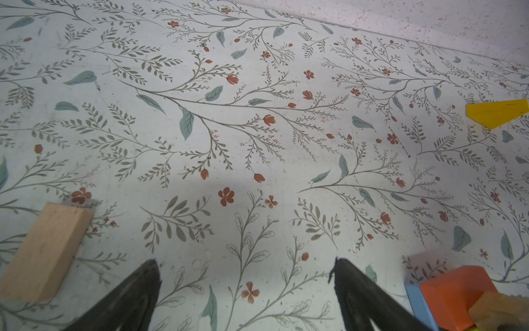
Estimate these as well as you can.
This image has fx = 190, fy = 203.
Seen from the camera, in which direction would pushing the red block at (450, 292) sideways first bring it nearer to the plain tan block at (32, 278): right or left?
left
Would the red block at (450, 292) be cut away before the middle if you cropped the photo bit by bit from its right side?
yes
